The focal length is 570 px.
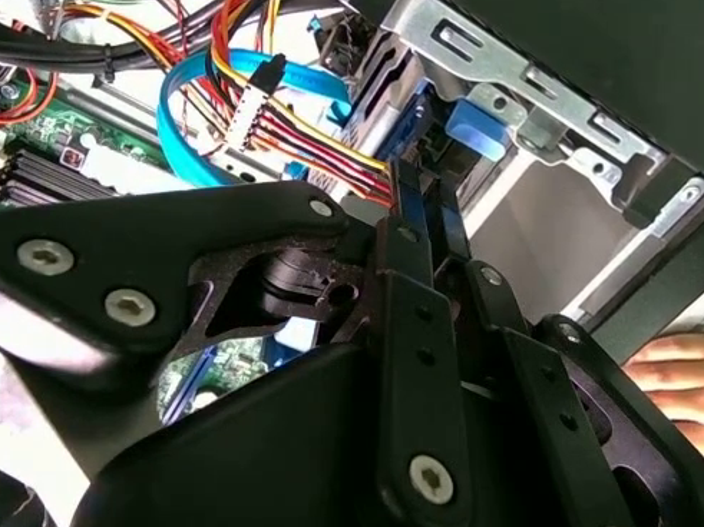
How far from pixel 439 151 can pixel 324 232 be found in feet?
0.211

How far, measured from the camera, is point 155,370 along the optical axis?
7.2 centimetres

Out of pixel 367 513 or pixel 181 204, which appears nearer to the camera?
pixel 367 513

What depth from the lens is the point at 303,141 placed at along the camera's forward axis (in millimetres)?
155

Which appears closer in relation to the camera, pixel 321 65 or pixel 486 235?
pixel 321 65

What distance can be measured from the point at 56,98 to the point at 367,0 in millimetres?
231

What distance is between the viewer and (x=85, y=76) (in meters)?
0.286

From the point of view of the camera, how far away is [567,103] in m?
0.136

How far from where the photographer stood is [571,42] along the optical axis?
124 mm

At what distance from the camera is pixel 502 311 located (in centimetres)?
11.6

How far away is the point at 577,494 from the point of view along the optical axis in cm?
7.2

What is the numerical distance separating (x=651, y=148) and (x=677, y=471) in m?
0.086

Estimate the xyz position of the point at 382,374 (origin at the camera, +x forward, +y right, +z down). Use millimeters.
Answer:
(78, 4, 15)

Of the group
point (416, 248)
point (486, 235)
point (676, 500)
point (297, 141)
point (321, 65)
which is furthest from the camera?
point (486, 235)

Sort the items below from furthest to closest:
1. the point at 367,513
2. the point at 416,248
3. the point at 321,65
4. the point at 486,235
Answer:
1. the point at 486,235
2. the point at 321,65
3. the point at 416,248
4. the point at 367,513

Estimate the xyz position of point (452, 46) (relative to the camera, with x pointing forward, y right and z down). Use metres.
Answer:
(0.128, 0.023, -0.050)

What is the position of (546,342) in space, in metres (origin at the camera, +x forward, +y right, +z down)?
(0.118, 0.041, 0.017)

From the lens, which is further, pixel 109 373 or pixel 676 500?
pixel 676 500

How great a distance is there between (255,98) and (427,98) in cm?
4.7

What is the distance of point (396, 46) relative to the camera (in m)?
0.203

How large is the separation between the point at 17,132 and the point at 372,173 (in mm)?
232

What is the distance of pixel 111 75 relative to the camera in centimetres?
23.8

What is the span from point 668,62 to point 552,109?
1.08 inches
